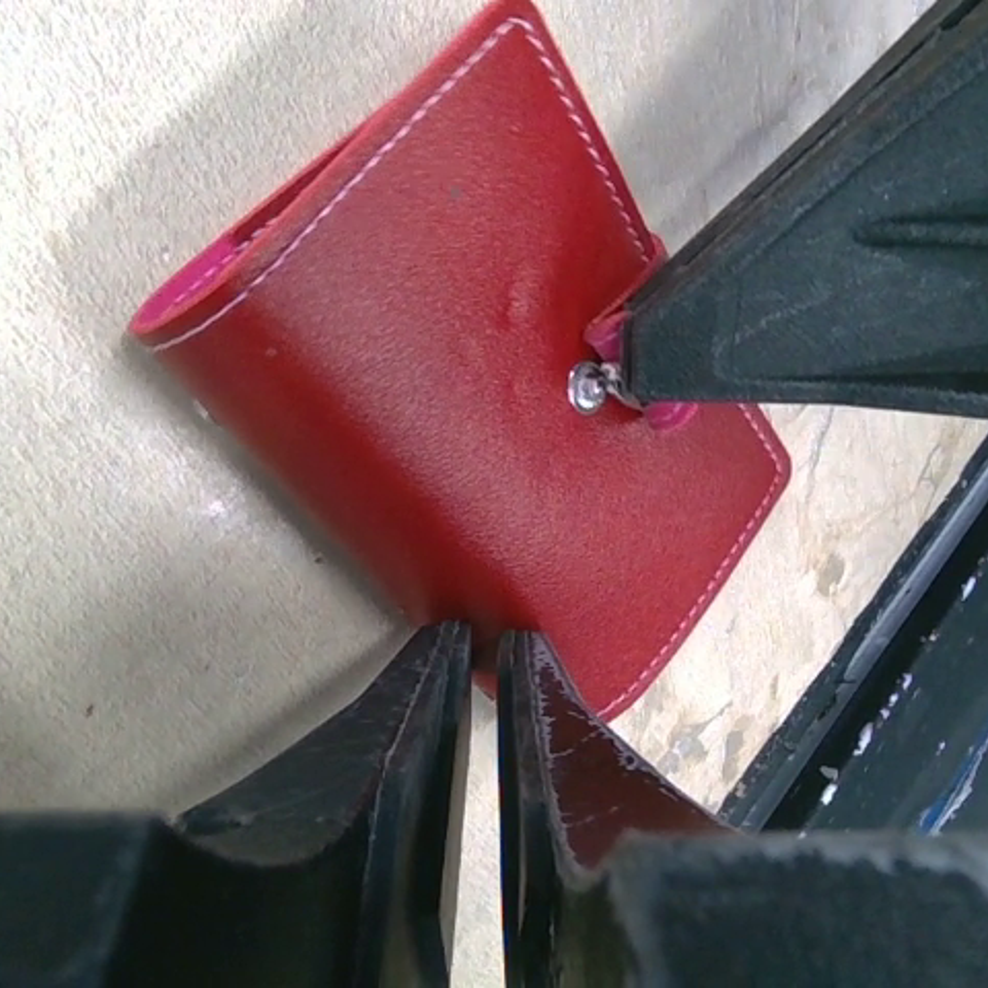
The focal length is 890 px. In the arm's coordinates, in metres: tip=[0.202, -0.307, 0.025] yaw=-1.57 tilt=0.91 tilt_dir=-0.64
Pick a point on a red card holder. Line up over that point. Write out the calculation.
Red card holder: at (367, 330)
Where the gripper would land: (429, 620)
Gap right in the picture ≈ -0.026 m
Gap up in the picture ≈ 0.051 m
Picture right, in the arm's axes = (cos(yaw), sin(yaw)) = (cos(-1.57), sin(-1.57)) = (0.001, -1.000)
Picture up, in the arm's axes = (-sin(yaw), cos(yaw)) = (1.000, 0.001)
Move = gap right * picture right + gap up * picture up = -0.026 * (0.001, -1.000) + 0.051 * (1.000, 0.001) = (0.051, 0.026) m
Target = tip + move = (0.202, -0.307) + (0.051, 0.026) = (0.253, -0.281) m
Distance to move = sqrt(0.051^2 + 0.026^2) = 0.057 m
Already lined up (within 0.02 m)? 0.057 >= 0.02, so no
